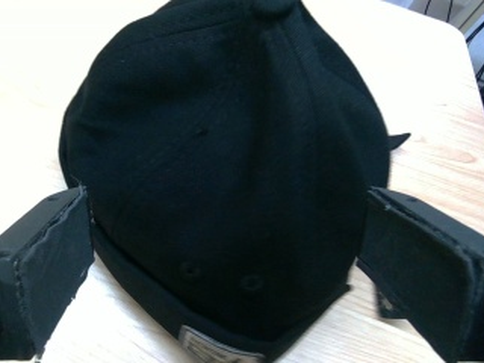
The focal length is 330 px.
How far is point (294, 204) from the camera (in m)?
0.118
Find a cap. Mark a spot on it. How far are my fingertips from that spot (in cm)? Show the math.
Where the fingertips would meet: pixel (223, 200), depth ≈ 11.2 cm
Cap: pixel (226, 147), depth ≈ 12.8 cm
Forward = object depth - fingertip depth = 12.8 - 11.2 = 1.6 cm
Right of the fingertips ≈ 0.2 cm
Down from the fingertips ≈ -2.0 cm
Total distance = √(forward² + right² + down²) = √(1.6² + 0.2² + (-2.0)²) = 2.6 cm
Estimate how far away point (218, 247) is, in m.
0.128
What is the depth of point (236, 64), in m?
0.126
